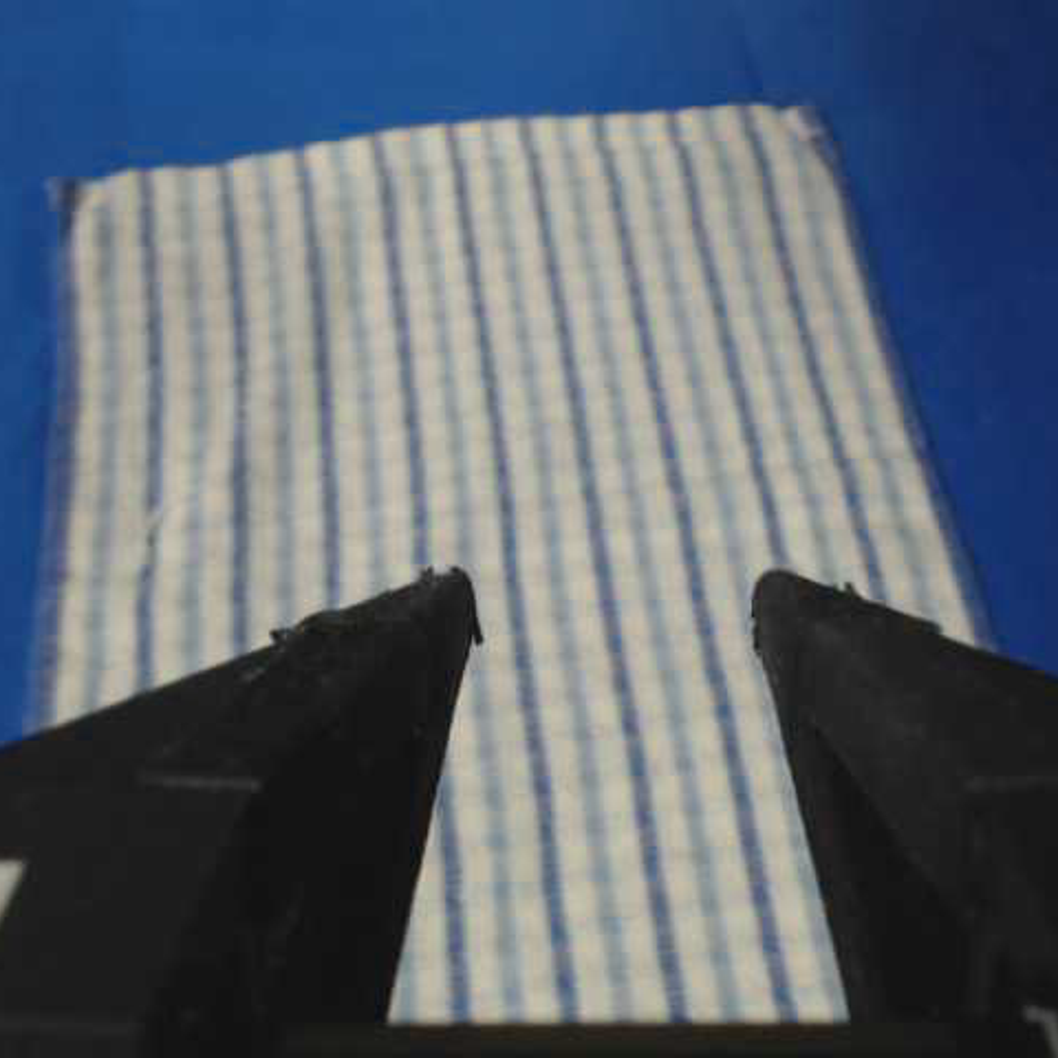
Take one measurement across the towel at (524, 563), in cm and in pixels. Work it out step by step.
Physical span ≈ 24.9 cm
Endpoints: (42, 563), (959, 563)
Span in pixels = 959 − 42 = 917 px
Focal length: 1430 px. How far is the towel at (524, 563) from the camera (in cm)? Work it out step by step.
Distance = focal length × physical span ÷ span in pixels = 1430 × 24.9 ÷ 917 = 38.8 cm
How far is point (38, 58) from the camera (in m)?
0.47
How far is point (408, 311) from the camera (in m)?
0.42
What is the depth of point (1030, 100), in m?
0.48
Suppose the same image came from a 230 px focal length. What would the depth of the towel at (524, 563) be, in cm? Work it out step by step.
Distance = focal length × physical span ÷ span in pixels = 230 × 24.9 ÷ 917 = 6.2 cm
